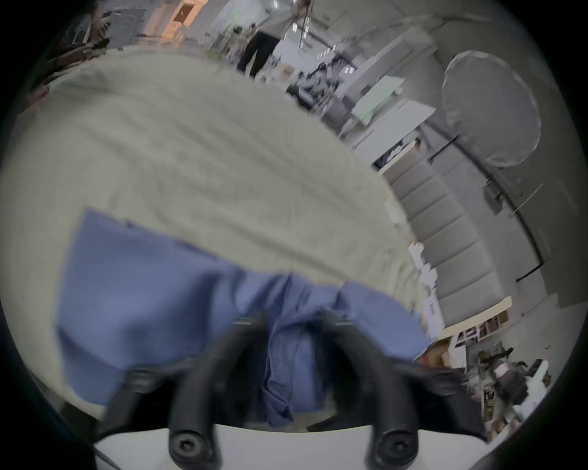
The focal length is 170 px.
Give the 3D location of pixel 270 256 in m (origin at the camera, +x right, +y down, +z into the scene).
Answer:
(-0.028, 0.024, 0.206)

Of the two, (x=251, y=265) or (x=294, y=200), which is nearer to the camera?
(x=251, y=265)

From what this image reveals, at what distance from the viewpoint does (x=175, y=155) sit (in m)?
0.181

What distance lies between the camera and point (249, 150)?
292 mm

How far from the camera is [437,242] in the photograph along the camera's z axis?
2.285 feet

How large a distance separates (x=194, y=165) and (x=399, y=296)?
529 mm

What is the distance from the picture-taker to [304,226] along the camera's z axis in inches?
10.98

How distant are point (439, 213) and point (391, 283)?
2.156 ft

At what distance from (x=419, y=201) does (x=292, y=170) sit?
34.25 inches

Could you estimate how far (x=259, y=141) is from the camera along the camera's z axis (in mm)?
333

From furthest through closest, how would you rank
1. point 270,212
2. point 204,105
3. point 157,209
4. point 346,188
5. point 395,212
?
point 395,212
point 346,188
point 204,105
point 270,212
point 157,209

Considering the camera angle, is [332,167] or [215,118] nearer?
[215,118]

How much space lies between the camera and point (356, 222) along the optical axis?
42.7 cm

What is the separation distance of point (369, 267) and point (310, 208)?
184 millimetres

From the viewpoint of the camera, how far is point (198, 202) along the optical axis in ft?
0.583

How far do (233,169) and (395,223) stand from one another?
0.788 metres

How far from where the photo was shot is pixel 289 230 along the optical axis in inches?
9.85

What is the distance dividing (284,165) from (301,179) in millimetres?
46

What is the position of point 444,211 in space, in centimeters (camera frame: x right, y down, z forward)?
(78.9, -12.6, 68.9)

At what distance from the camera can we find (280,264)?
8.26 inches

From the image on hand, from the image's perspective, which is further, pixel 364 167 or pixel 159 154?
pixel 364 167

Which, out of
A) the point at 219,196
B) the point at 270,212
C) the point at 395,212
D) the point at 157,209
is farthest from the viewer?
the point at 395,212

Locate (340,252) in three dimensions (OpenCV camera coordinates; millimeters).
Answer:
(83, 31, 307)
